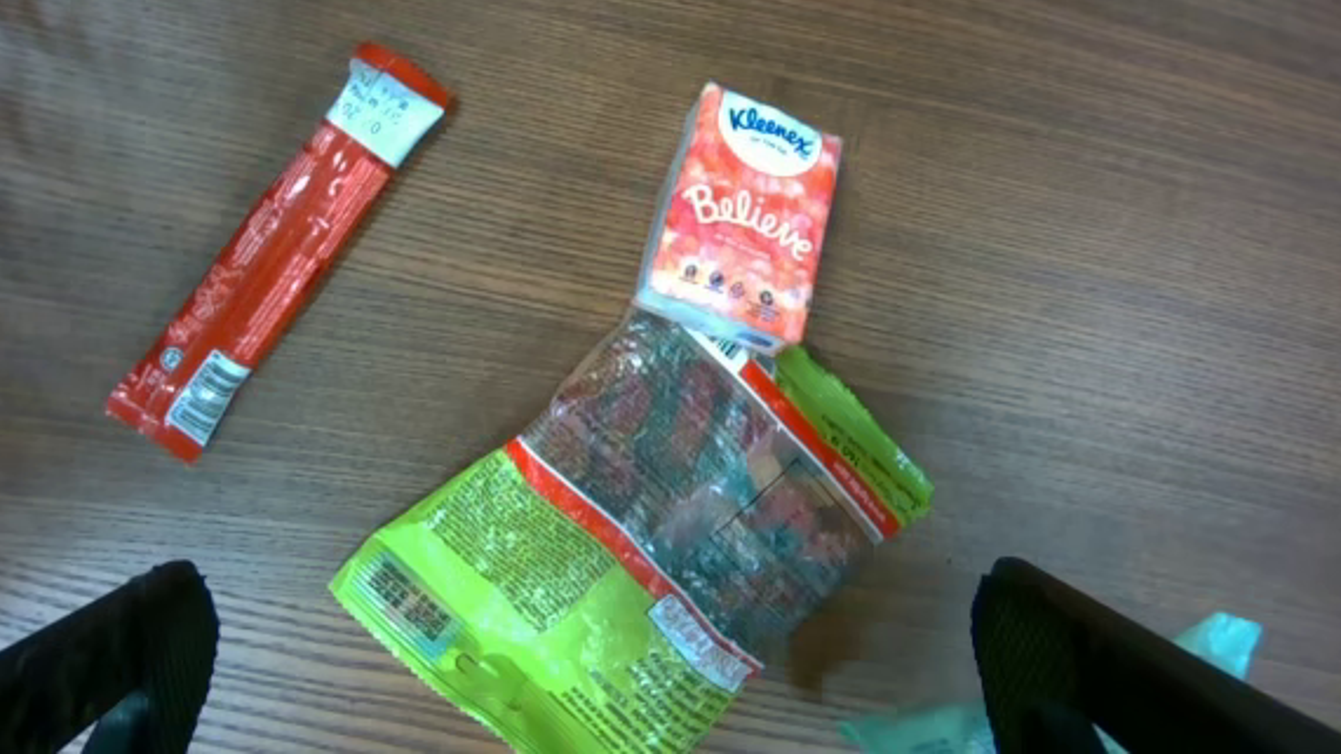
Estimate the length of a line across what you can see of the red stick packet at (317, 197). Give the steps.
Actual size ≈ 15.3 cm
Endpoints: (147, 435), (412, 65)
Size in the image = √((412 − 147)² + (435 − 65)²) = 455 px
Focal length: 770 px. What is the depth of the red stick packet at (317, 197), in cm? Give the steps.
Depth = focal length × actual size / size in the image = 770 × 15.3 / 455 = 25.9 cm
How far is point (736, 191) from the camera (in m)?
0.236
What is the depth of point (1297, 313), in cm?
30.7
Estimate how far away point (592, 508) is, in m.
0.260
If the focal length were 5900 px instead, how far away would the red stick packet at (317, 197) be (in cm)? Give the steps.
Depth = focal length × actual size / size in the image = 5900 × 15.3 / 455 = 198.4 cm
